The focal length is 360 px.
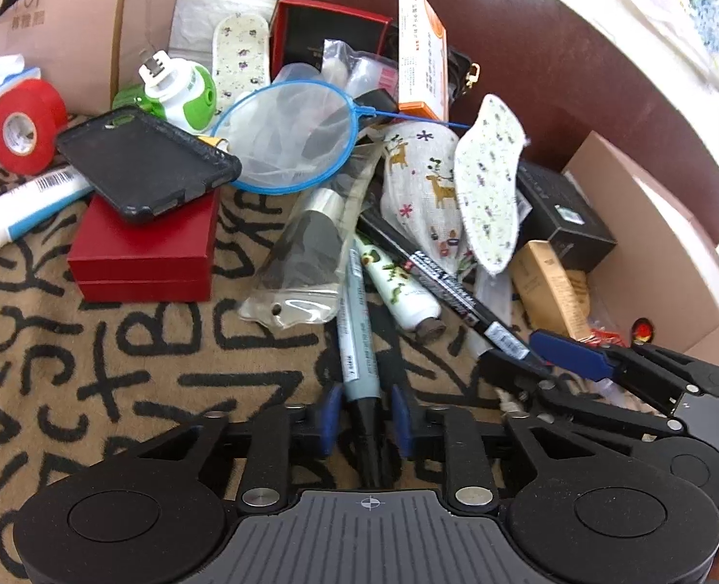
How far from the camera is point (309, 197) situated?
0.662ft

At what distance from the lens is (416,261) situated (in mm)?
203

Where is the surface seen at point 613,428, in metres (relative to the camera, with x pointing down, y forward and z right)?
(0.052, 0.107, 0.098)

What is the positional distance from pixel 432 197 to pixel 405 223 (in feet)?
0.076

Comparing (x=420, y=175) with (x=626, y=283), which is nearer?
(x=420, y=175)

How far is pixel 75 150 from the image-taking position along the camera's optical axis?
0.155 meters

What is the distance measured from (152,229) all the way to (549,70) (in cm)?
41.4

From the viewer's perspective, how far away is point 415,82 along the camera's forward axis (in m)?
0.233

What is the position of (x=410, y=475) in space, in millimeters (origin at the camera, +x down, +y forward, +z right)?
(82, 146, 23)

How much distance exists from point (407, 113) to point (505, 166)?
0.092 m

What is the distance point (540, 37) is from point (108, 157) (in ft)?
1.342

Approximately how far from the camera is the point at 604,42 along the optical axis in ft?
0.883

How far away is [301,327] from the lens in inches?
7.12

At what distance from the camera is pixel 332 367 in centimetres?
17.1

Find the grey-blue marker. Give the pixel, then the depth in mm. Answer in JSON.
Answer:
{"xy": [359, 344], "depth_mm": 169}

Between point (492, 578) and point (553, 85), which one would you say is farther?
point (553, 85)

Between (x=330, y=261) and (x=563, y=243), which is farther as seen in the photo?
(x=563, y=243)

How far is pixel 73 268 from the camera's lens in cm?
12.5
